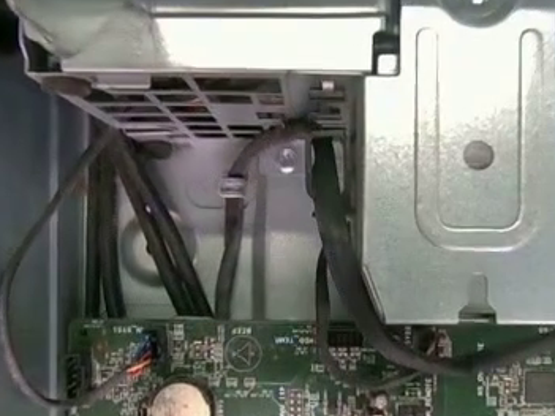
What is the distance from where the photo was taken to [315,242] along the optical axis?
0.229 m

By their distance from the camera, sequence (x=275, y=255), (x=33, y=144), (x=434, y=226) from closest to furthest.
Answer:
1. (x=434, y=226)
2. (x=33, y=144)
3. (x=275, y=255)

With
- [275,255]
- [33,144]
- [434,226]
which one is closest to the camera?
[434,226]

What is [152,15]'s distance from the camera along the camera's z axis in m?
0.139

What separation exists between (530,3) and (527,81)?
0.017 metres

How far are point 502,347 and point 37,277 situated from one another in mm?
152

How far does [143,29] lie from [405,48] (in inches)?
2.22

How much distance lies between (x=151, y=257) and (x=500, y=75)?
0.477ft

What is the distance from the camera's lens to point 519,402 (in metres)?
0.207

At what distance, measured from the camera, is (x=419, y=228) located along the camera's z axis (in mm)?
131

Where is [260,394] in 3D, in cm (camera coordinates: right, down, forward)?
(-0.6, 6.4, 21.3)

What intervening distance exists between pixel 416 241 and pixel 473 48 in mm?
43

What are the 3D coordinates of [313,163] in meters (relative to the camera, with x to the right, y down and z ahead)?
(0.009, -0.011, 0.154)

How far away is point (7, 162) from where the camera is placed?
0.185m

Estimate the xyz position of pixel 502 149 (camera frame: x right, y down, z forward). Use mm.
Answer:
(48, -12, 131)

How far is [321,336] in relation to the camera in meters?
0.211

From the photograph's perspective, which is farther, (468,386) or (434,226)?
(468,386)

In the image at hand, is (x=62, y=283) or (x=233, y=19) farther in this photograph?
(x=62, y=283)

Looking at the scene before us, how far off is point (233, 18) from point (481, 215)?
0.223 feet

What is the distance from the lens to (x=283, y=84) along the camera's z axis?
14.9 centimetres

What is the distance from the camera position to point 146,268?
23.4 centimetres

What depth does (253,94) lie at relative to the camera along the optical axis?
16.0 cm

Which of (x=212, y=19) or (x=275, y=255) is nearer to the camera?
(x=212, y=19)
